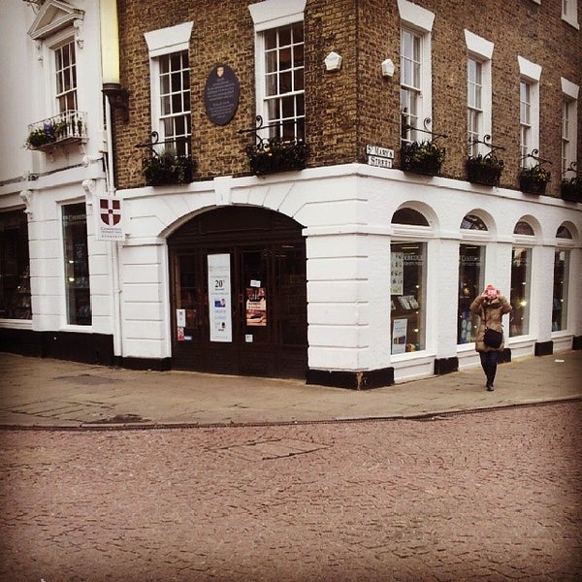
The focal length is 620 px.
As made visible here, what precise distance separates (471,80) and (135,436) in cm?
955

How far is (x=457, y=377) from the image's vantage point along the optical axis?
37.0ft

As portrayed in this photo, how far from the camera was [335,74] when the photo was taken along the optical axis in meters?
9.77

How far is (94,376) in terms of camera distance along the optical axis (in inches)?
455

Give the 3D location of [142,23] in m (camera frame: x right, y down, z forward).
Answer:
(-2.86, -5.14, 11.92)

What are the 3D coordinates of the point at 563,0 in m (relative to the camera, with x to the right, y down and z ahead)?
(1.08, -1.15, 2.46)

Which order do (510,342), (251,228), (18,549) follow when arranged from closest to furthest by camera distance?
(18,549) → (251,228) → (510,342)

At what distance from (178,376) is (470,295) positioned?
6.09m

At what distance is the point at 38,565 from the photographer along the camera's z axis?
3693 mm

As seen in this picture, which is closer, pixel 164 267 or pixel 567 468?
pixel 567 468

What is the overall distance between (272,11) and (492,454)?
7.89 metres

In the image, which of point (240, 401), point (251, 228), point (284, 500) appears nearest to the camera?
point (284, 500)

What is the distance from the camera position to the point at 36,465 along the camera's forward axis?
6043 millimetres

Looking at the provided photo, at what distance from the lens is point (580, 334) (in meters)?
15.9

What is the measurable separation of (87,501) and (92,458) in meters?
1.39

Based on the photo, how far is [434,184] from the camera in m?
11.2

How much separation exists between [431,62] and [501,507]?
863 cm

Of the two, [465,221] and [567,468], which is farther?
[465,221]

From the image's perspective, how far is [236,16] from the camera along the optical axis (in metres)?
10.8

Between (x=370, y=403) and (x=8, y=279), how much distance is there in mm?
10456

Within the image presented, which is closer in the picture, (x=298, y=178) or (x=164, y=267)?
(x=298, y=178)

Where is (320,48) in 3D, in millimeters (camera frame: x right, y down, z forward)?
(472, -3859, 9891)

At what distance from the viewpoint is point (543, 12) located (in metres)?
5.21
